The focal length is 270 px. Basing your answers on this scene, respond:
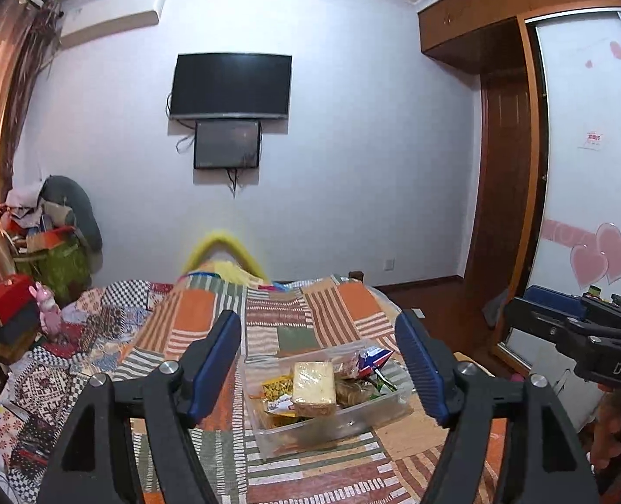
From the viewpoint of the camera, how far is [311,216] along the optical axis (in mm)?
1778

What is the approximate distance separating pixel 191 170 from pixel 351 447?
5.247ft

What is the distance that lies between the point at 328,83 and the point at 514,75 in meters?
1.58

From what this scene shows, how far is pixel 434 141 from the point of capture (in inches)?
72.97

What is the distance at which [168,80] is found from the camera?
1239 mm

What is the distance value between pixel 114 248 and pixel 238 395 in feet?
5.17

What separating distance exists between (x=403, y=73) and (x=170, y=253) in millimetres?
2109

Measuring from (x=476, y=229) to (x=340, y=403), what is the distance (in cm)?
227.8

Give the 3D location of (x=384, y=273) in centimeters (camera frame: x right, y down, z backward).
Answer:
(59.1, 17.5, -209.8)

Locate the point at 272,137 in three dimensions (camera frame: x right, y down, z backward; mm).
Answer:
(-242, -710, -1547)

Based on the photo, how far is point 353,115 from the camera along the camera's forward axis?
5.363 feet

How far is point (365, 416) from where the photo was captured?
1.114 ft

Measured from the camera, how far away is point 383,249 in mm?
2020

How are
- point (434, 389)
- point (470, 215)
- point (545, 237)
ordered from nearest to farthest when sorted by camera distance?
point (434, 389)
point (545, 237)
point (470, 215)

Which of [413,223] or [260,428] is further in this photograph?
[413,223]

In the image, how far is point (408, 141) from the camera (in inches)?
70.88

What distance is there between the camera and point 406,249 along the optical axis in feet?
6.84

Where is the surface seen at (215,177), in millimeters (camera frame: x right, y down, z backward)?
(-582, -454, -1528)

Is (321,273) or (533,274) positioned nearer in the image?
(533,274)

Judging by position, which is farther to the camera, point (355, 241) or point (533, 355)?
point (355, 241)

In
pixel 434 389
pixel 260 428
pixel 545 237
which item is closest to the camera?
pixel 434 389

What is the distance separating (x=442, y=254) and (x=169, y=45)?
8.926 ft

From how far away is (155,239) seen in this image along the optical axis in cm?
152.4
